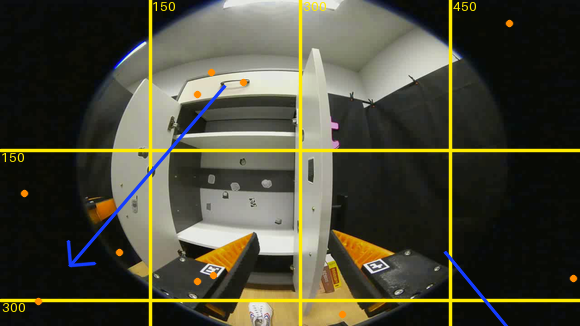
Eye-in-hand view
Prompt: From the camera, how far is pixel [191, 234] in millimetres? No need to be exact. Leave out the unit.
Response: 402

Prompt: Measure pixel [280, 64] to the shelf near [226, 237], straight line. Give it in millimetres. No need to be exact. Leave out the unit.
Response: 1891

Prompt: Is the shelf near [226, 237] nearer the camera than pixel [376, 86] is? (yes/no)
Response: yes

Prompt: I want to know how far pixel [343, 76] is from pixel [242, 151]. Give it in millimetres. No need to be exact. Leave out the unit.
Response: 1823

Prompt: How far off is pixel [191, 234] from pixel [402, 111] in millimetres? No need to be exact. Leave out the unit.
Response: 1387

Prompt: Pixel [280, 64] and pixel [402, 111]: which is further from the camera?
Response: pixel [280, 64]

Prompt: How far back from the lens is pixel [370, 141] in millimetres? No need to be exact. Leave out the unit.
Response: 1000

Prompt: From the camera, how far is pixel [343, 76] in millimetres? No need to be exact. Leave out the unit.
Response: 1499

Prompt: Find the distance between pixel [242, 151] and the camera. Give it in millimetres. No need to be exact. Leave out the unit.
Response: 674

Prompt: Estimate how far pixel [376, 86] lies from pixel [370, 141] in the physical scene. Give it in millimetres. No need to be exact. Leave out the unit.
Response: 1017

